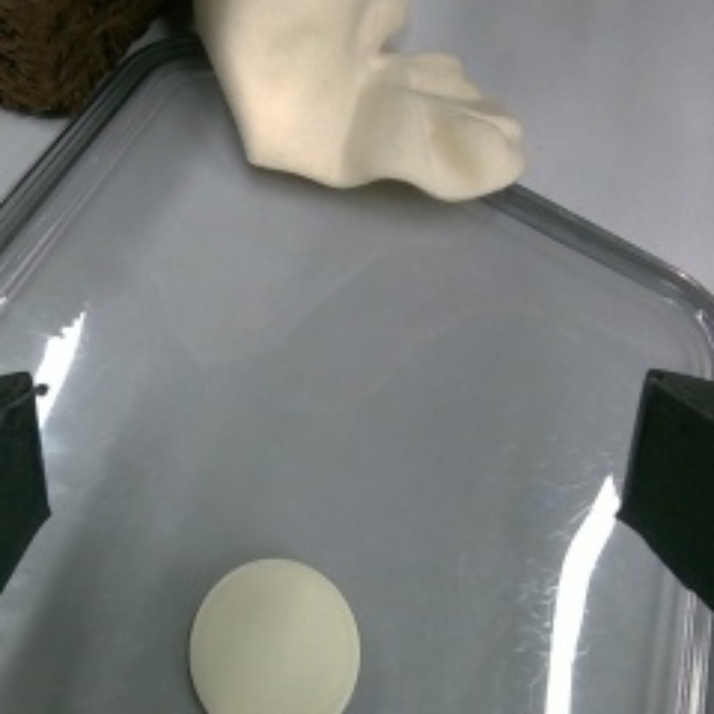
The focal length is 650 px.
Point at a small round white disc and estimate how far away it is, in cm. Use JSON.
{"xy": [272, 655], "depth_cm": 12.9}
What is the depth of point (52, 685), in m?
0.122
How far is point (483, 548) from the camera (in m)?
0.153
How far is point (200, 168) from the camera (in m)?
0.178
